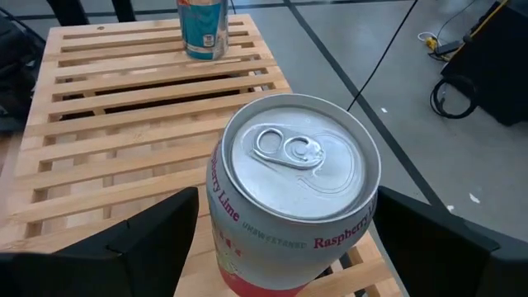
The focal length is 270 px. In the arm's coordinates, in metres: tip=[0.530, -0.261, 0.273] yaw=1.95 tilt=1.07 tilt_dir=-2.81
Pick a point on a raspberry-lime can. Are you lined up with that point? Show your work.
Raspberry-lime can: pixel (294, 194)
Going straight down, the gripper lands at: (287, 194)
Error right in the picture ≈ -0.004 m
Error up in the picture ≈ -0.017 m
Picture right, in the arm's axes = (cos(yaw), sin(yaw)) = (cos(1.95), sin(1.95)) = (-0.370, 0.929)
Picture up, in the arm's axes = (-sin(yaw), cos(yaw)) = (-0.929, -0.370)
Move = error right * picture right + error up * picture up = -0.004 * (-0.370, 0.929) + (-0.017) * (-0.929, -0.370) = (0.017, 0.003) m
Goal = tip + move = (0.530, -0.261) + (0.017, 0.003) = (0.547, -0.258) m
Length of the move = sqrt(0.017^2 + 0.003^2) = 0.017 m
Lined up (within 0.02 m)? 0.017 < 0.02, so yes
